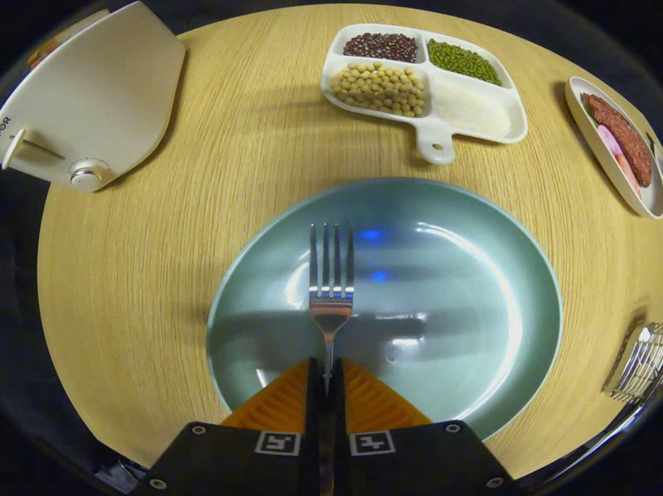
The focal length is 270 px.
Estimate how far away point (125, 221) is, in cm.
18.1
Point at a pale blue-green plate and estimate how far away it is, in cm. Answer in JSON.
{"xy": [452, 332], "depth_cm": 14.5}
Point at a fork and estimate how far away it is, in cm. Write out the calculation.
Pixel: (329, 296)
Edges: (309, 309), (351, 309)
Size in the image = 351 − 309 = 42 px
True size ≈ 2.4 cm
Depth = focal length × true size ÷ size in the image = 270 × 2.4 ÷ 42 = 15.4 cm
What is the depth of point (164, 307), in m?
0.171
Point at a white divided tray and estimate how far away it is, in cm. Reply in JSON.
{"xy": [445, 83], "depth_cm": 15.4}
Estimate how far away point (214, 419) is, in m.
0.164
